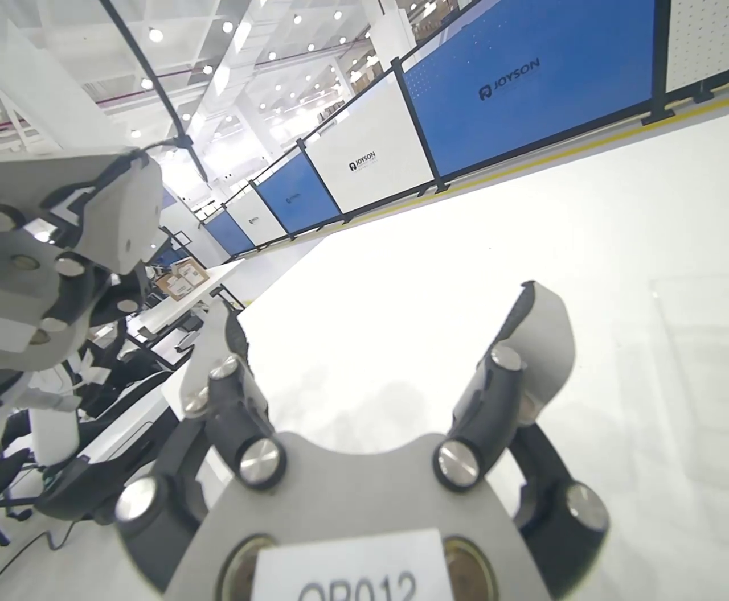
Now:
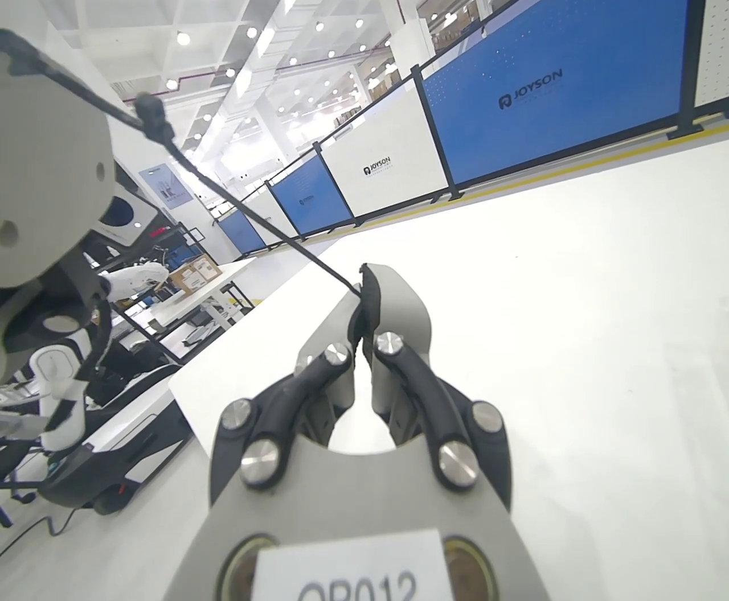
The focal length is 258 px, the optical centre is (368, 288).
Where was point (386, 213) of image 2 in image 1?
[374, 208]
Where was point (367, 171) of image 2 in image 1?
[352, 166]
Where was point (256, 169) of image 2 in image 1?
[240, 169]
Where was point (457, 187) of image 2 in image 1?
[443, 179]
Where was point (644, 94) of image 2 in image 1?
[619, 81]
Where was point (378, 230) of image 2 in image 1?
[366, 226]
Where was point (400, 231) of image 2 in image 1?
[385, 227]
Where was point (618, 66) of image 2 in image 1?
[593, 54]
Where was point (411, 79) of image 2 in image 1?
[392, 72]
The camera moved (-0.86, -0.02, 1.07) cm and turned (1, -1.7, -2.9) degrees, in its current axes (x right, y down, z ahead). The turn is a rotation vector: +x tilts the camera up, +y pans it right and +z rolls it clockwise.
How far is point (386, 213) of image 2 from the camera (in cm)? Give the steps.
Match in image 1: (374, 208)
Lens distortion: small
Corrected for the turn = (374, 208) rotated by (-1, 1.7, 2.9) degrees = (386, 213)
Shift in x = 386 - 386 = 0 px, too small to triangulate
Estimated depth ≈ 324.6 cm
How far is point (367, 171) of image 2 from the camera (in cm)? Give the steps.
Match in image 1: (352, 166)
Lens distortion: small
Corrected for the turn = (352, 166) rotated by (-1, 1.7, 2.9) degrees = (366, 171)
Shift in x = 366 - 367 = -1 px, too small to triangulate
Estimated depth ≈ 291.7 cm
